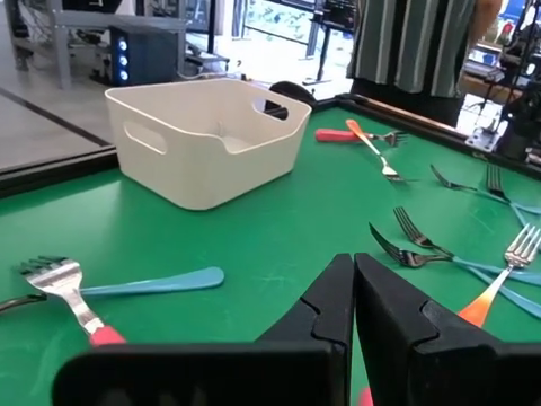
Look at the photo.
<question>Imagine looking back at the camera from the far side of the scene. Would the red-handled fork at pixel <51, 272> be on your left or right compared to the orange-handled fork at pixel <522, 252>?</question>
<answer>right</answer>
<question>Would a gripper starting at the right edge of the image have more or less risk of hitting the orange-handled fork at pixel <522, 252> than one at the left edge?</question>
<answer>more</answer>
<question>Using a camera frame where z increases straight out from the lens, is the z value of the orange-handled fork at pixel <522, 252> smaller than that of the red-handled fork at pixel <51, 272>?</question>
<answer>no</answer>
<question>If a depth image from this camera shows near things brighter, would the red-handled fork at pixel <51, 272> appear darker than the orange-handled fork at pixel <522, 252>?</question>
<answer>no</answer>
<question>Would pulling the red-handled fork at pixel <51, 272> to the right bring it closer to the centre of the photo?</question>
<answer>yes</answer>
